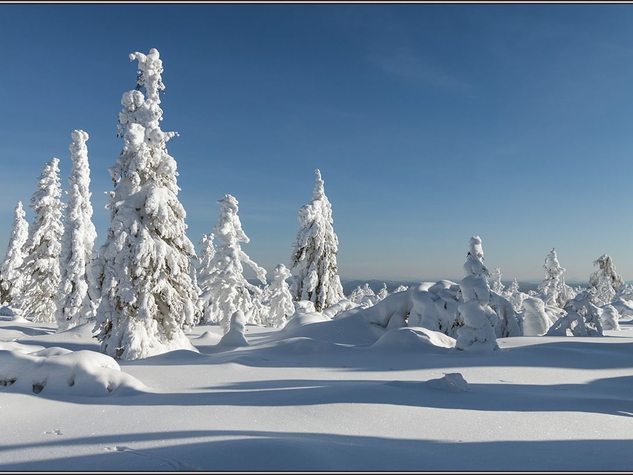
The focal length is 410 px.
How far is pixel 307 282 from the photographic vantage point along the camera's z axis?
31.8 metres

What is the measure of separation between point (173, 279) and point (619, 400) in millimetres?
13167

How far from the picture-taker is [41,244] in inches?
1083

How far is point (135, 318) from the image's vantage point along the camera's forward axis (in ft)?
46.5

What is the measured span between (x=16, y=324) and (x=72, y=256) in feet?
15.2

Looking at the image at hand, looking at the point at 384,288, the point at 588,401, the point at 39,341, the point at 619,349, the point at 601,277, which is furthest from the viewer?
the point at 384,288

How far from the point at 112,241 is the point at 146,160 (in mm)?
3077

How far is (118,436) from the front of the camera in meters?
4.91

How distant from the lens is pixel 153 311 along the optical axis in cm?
1451

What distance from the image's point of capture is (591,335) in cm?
1755

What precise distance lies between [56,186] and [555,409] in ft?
102

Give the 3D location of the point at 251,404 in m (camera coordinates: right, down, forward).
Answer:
(-1.05, 2.68, 6.59)

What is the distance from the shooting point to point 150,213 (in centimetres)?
1437

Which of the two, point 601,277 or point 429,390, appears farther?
point 601,277

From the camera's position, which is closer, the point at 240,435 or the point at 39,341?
the point at 240,435

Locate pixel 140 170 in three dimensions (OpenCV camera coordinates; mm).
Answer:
(-6249, -2389, 14520)

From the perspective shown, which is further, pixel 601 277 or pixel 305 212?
pixel 601 277

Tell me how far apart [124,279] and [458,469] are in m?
12.8

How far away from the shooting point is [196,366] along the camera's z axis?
9.90 metres

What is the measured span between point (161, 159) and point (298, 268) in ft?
60.4

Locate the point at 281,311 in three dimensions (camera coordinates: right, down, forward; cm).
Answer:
(-258, 549, 3020)

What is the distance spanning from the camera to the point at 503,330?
1812 cm

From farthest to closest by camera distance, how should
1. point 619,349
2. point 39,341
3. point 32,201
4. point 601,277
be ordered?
point 601,277 > point 32,201 > point 39,341 > point 619,349
